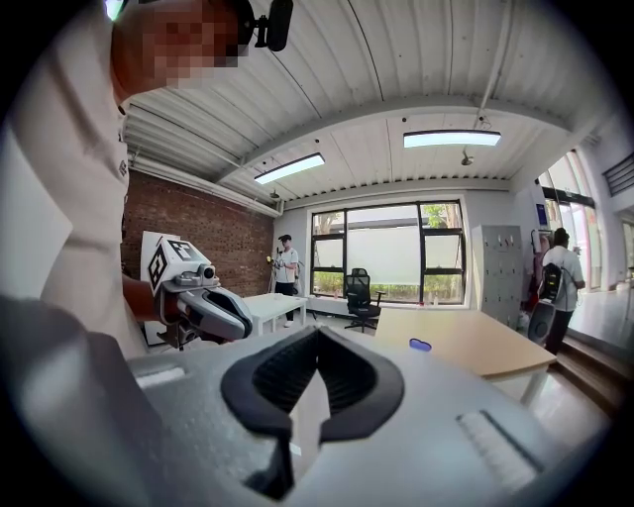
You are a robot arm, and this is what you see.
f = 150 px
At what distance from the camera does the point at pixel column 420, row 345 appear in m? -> Around 0.58 metres.
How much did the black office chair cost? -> Can't tell from the photo.
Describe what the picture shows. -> A fisheye view past a dark gripper shows a room with tables, an office chair, lockers, a large window and a brick wall, with one person close by and two others further back.
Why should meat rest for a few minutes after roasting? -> Resting helps the meat keep its juices when it is cut.
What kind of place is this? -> An indoor workspace
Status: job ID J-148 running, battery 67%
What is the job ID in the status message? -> J-148
